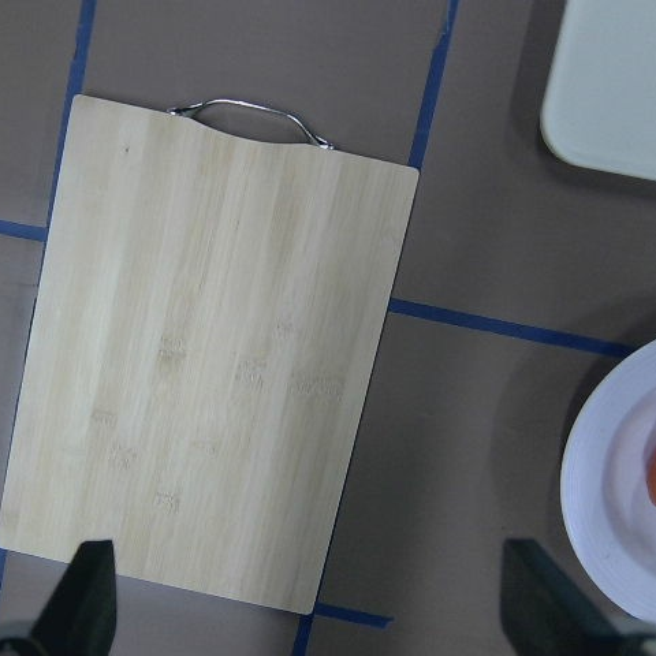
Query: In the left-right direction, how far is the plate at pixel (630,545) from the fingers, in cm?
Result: 25.3 cm to the right
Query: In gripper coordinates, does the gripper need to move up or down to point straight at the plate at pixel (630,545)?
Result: down
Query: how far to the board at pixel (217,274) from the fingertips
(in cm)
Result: 30.1 cm
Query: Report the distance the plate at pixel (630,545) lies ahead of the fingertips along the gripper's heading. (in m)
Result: 0.277 m
